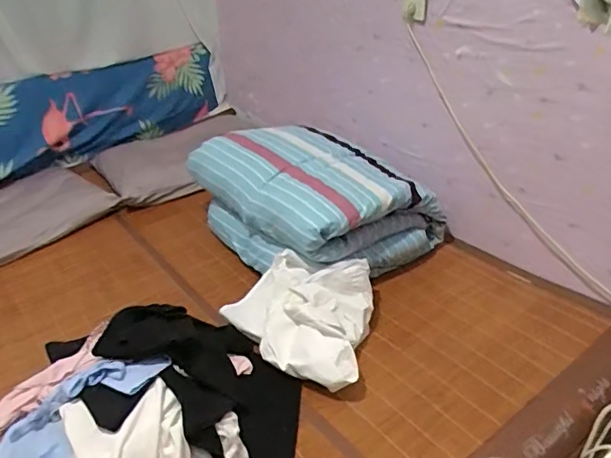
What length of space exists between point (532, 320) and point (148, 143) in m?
1.690

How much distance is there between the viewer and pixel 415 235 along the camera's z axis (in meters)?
1.514

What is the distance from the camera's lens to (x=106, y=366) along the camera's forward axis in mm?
1007

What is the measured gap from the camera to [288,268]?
4.503 feet

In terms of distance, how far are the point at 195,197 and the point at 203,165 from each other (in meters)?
0.418

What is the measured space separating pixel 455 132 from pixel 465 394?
79.3cm

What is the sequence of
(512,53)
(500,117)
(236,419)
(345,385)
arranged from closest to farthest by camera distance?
(236,419) < (345,385) < (512,53) < (500,117)

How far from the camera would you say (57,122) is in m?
2.044

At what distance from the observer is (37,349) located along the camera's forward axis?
1324 mm

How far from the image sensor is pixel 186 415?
0.986m

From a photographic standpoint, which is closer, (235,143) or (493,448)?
(493,448)

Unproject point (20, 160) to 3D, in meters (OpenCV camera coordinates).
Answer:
(-1.122, -0.268, 2.063)

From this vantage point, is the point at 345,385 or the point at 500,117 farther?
the point at 500,117

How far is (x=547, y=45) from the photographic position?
1.214 meters

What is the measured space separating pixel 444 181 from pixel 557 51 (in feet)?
1.898

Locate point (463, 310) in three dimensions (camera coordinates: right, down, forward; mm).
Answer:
(422, 217, 1431)

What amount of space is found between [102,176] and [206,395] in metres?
1.396

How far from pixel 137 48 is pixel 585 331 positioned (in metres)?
1.880

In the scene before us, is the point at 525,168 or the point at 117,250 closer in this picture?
the point at 525,168

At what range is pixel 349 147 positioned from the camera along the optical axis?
1.649 m

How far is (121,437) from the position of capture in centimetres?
92.3

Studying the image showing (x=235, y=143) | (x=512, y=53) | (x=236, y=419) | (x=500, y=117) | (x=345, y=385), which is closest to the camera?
(x=236, y=419)

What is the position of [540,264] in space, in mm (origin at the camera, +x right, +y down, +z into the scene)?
(672, 103, 1538)
